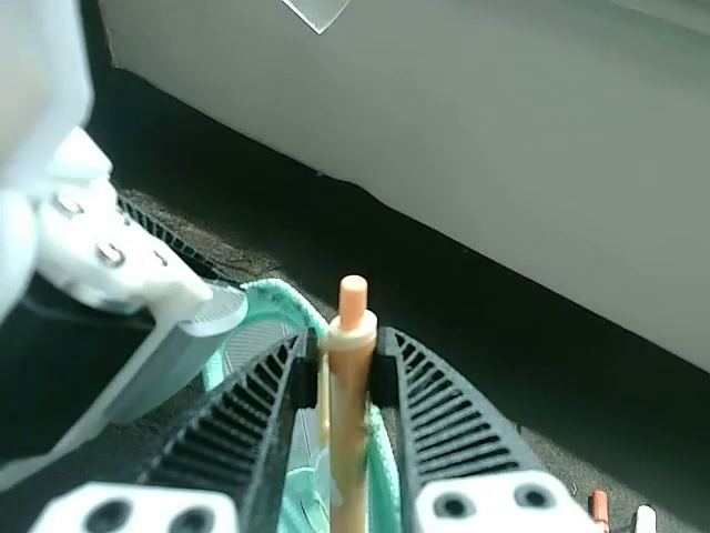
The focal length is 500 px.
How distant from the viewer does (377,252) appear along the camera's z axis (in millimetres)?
489

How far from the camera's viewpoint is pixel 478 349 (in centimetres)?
41.4

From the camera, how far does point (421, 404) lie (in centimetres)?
10.1

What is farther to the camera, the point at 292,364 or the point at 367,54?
the point at 367,54

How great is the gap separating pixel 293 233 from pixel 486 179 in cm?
19.1

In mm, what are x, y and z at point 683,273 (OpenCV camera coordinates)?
(251, 11, 380)

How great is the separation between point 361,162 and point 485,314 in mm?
202

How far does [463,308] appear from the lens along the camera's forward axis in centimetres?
44.5

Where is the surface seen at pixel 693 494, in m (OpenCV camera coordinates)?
(0.234, 0.160, 0.340)

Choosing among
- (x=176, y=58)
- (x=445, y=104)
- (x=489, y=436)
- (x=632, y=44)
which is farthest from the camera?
(x=176, y=58)

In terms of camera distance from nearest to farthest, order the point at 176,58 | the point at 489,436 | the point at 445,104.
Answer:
the point at 489,436, the point at 445,104, the point at 176,58

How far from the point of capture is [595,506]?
1.078 feet

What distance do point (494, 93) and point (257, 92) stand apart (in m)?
0.277

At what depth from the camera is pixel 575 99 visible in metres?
0.361

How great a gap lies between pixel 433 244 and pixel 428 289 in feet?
0.191

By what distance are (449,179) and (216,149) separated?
0.290 m

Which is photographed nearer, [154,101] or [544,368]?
[544,368]

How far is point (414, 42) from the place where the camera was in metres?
0.407

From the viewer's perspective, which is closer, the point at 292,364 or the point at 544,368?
the point at 292,364

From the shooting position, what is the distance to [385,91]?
45.5 centimetres

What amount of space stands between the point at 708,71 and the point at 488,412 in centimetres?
31.7

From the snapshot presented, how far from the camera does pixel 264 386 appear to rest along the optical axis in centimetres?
10.7

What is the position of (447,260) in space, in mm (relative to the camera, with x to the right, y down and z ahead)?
(94, 2, 485)
